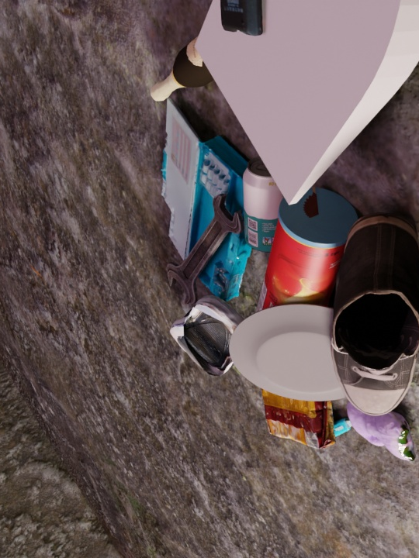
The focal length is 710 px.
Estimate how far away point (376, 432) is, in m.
0.822
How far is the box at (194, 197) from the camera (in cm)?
91.8
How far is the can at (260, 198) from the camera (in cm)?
78.8
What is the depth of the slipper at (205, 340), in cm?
101.0
